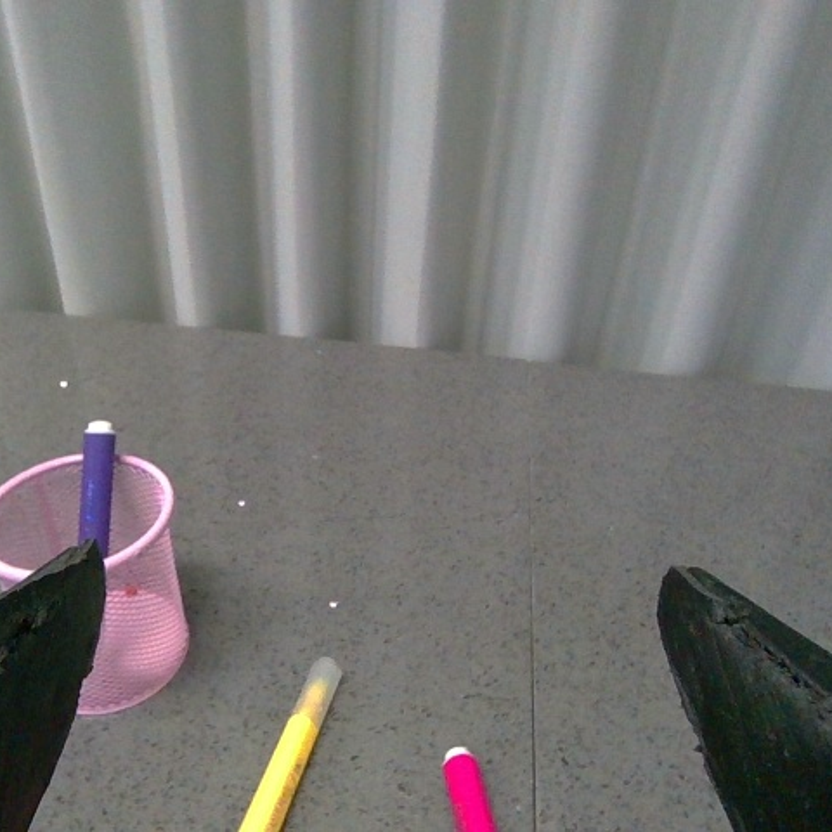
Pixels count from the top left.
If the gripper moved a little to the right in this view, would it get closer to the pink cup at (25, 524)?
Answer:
no
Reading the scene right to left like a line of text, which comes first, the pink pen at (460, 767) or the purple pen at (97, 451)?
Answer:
the pink pen
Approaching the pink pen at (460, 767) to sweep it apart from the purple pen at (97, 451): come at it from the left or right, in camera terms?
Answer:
left
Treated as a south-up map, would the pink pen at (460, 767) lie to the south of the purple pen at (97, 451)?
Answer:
no
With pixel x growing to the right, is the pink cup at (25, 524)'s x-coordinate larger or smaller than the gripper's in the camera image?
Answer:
smaller
